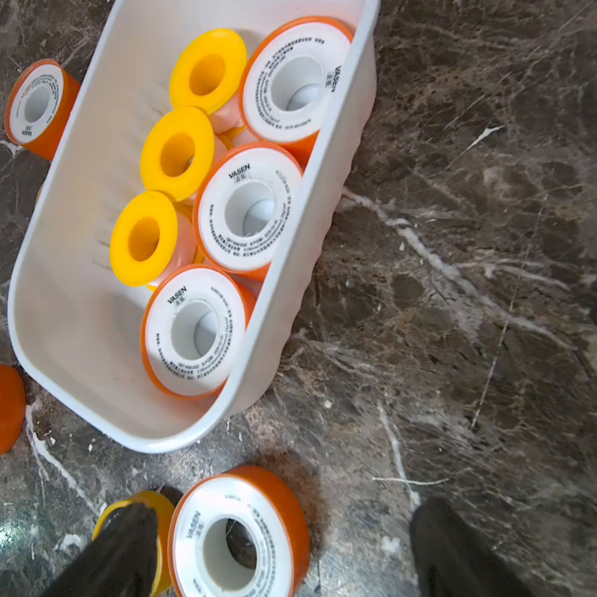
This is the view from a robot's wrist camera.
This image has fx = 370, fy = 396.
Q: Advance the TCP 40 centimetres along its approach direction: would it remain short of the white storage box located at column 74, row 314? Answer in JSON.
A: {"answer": false}
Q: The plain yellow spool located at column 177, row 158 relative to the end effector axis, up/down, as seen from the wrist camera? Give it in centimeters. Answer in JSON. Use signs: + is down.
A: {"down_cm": -6.1}
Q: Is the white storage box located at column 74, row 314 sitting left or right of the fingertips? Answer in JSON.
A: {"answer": "left"}
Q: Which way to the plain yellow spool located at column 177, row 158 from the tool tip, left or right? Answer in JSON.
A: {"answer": "left"}
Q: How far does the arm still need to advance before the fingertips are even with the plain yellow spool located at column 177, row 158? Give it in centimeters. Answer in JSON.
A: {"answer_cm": 20.0}
